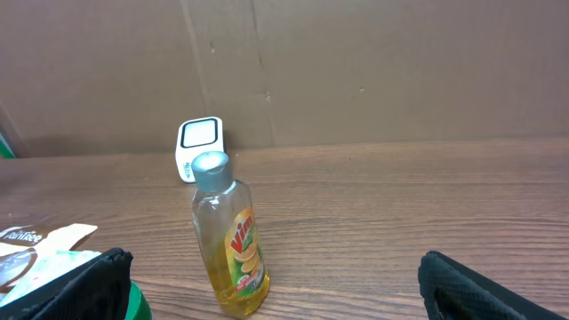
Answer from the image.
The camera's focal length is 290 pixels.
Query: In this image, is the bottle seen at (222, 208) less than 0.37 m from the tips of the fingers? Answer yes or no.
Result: Yes
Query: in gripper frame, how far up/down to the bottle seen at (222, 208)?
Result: 0.064 m down
